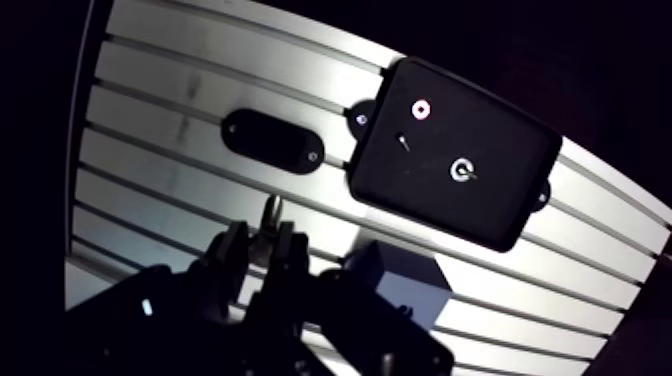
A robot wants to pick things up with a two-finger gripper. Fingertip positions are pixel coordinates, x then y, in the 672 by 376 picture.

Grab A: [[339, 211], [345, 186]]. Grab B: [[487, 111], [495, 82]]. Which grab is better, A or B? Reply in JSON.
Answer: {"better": "B", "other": "finger_hits_object"}

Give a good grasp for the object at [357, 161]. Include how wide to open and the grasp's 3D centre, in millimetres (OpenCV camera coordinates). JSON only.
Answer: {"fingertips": [[482, 105], [491, 83]], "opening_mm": 25, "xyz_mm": [155, -104, 351]}

